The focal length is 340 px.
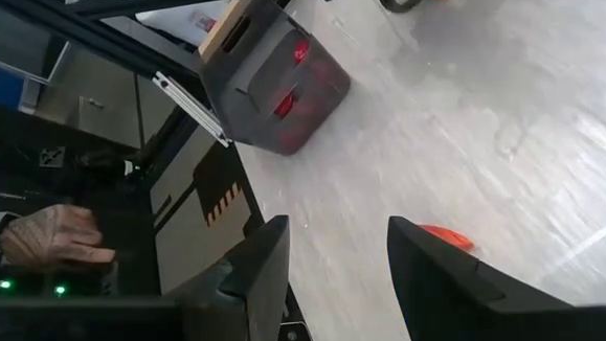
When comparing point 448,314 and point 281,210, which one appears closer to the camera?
point 448,314

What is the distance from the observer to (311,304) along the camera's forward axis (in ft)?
1.11

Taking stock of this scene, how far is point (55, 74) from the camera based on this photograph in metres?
4.22

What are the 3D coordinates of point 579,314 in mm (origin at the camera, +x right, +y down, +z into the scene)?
(33, 17, 40)

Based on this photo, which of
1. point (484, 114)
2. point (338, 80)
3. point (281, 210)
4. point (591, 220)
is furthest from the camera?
point (281, 210)

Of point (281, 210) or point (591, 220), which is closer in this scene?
point (591, 220)

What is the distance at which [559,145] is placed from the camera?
23.4 cm

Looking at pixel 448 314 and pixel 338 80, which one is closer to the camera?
pixel 448 314

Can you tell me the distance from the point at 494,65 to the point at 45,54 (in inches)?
207.72

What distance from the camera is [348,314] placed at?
30.7 cm

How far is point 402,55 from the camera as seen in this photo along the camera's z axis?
34.9cm

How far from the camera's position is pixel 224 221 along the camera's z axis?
1.90m

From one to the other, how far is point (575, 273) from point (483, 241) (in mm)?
57

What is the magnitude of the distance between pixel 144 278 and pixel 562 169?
2.34 m

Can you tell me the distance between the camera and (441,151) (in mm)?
292

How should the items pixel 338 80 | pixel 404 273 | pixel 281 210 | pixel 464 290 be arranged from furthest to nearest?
pixel 281 210 > pixel 338 80 > pixel 404 273 > pixel 464 290

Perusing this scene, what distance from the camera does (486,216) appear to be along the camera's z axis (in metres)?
0.25

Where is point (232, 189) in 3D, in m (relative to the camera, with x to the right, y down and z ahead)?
(-0.396, 0.109, 1.928)

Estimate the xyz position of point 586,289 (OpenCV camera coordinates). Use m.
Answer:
(0.175, 0.073, 0.204)

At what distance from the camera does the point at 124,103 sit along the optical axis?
12.361 ft

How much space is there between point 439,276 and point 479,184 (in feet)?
0.72

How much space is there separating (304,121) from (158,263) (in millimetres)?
2215

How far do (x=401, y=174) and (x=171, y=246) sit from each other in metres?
2.18
